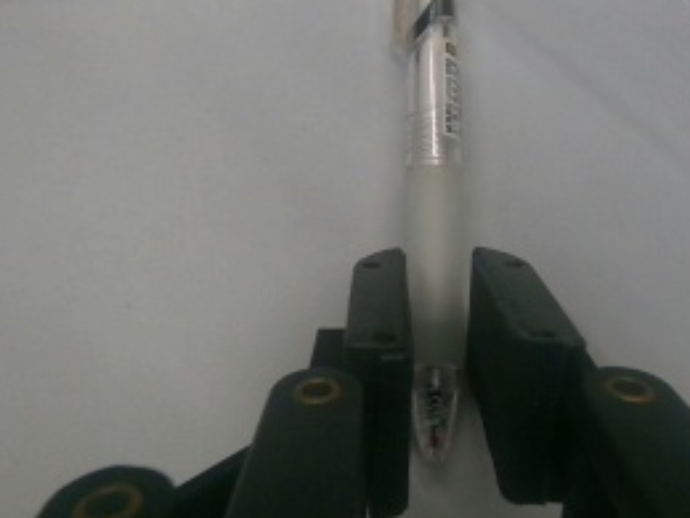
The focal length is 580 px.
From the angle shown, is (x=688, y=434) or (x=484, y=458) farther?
(x=484, y=458)

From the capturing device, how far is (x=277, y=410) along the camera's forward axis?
0.065 m

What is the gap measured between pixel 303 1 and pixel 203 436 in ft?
0.340

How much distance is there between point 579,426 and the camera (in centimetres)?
6.6

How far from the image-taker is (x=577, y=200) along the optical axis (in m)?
0.119

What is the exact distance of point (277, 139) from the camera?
5.06 inches

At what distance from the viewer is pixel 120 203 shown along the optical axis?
125 mm

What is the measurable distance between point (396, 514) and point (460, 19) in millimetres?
112

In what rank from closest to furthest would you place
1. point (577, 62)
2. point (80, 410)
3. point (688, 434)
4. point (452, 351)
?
point (688, 434), point (452, 351), point (80, 410), point (577, 62)

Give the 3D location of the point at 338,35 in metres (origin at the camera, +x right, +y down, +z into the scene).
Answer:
(-0.001, -0.053, 0.138)

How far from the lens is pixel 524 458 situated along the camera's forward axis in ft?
0.245

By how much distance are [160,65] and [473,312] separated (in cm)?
9.6

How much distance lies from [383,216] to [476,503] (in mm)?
58

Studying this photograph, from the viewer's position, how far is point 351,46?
136 millimetres

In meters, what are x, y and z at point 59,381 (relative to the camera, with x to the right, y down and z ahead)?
(-0.054, 0.023, 0.112)

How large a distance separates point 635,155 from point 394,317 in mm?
78

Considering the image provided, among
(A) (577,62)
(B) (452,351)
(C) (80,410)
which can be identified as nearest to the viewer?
(B) (452,351)

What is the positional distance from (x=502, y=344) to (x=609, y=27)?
0.099 m

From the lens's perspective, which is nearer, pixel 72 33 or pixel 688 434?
pixel 688 434

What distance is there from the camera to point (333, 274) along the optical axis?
11.7cm

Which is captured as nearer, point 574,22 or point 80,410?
point 80,410

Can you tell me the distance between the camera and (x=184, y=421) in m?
0.108

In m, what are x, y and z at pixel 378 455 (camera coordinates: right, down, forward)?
(0.004, 0.025, 0.073)
